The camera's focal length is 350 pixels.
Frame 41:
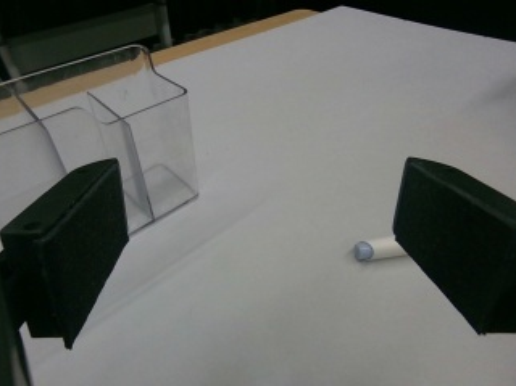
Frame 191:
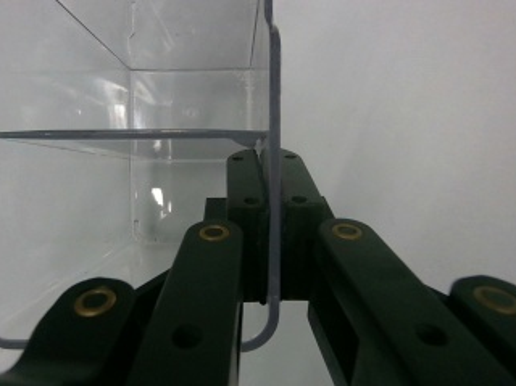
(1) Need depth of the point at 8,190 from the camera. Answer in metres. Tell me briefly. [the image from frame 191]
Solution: I'd estimate 0.096 m.
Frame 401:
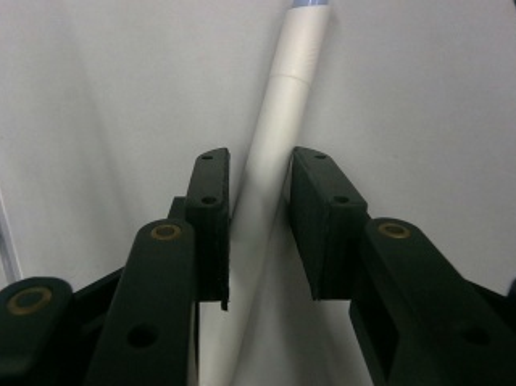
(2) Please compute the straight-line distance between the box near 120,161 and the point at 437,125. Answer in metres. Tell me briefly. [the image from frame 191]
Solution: Best guess: 0.155 m.
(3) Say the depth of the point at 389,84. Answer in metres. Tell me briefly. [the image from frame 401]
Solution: Roughly 0.114 m.
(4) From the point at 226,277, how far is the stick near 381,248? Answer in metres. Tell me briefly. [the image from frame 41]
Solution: I'd say 0.098 m.
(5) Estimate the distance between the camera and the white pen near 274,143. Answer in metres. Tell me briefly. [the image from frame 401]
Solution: 0.103 m, roughly.
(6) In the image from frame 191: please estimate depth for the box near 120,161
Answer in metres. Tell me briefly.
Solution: Somewhere near 0.174 m.
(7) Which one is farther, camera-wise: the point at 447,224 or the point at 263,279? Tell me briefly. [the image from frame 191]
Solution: I think the point at 447,224.
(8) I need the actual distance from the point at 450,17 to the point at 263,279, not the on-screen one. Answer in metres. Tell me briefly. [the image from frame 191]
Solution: roughly 0.160 m
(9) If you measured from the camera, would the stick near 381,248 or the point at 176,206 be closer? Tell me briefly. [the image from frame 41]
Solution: the stick near 381,248
